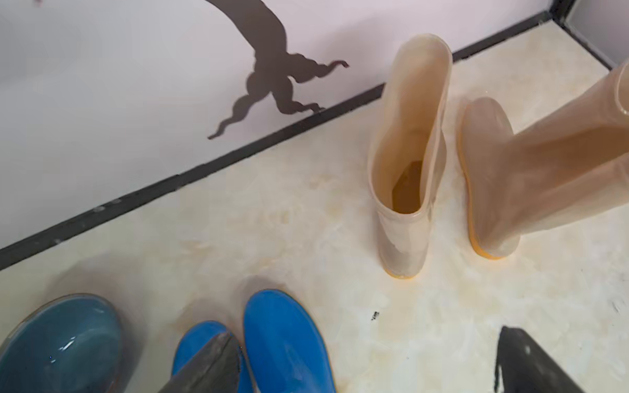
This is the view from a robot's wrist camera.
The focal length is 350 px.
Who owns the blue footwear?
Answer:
I can't tell from the photo who owns it.
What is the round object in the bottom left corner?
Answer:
A grey-blue bowl
The grey-blue bowl @ column 54, row 376 to the surface at column 12, row 245, how far, in mm? Number only.
Answer:
221
Depth of the surface at column 470, row 289 from the viewer, in mm? Number only.
Answer:
457
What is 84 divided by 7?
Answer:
84 divided by 7 is 12.
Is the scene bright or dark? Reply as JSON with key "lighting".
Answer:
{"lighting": "bright"}
